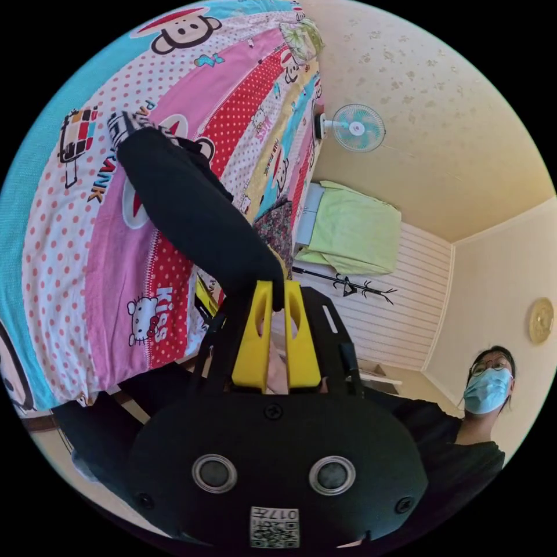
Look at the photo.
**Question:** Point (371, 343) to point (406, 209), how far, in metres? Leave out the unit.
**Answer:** 1.97

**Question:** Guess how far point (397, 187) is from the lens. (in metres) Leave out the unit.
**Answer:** 1.40

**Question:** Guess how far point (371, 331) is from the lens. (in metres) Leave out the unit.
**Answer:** 2.08

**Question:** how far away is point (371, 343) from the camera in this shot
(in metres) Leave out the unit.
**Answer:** 2.08

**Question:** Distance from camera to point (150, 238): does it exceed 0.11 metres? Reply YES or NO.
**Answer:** YES

